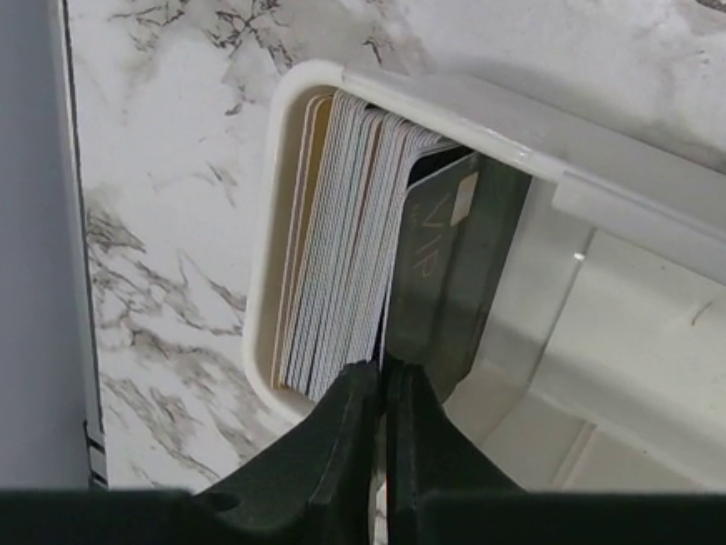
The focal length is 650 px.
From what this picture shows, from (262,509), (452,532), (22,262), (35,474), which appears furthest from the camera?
(35,474)

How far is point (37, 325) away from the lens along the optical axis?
1.267ft

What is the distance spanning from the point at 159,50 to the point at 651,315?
19.7 cm

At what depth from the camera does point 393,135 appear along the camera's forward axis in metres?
0.142

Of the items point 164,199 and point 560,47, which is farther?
point 164,199

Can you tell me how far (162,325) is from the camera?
31.2 centimetres

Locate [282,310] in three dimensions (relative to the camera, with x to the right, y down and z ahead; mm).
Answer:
(-21, 10, 174)

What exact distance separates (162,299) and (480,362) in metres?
0.160

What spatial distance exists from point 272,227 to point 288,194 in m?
0.010

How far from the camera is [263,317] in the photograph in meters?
0.176

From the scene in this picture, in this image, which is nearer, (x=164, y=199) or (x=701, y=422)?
(x=701, y=422)

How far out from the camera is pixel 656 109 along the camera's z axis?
0.159 metres

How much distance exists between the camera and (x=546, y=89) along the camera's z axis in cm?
17.4

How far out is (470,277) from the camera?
0.178 meters

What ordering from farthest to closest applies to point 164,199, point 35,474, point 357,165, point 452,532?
1. point 35,474
2. point 164,199
3. point 357,165
4. point 452,532

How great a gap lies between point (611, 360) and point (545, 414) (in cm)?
2.8

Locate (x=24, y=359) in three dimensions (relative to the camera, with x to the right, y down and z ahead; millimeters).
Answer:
(-194, 50, 389)

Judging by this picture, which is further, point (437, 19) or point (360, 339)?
point (437, 19)

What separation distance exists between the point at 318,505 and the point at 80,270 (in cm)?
33.4

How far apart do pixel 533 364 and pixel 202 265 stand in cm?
14.7

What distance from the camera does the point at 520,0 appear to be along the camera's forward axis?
0.558ft

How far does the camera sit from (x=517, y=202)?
0.183m

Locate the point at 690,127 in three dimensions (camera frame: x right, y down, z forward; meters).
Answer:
(0.081, -0.036, 0.156)
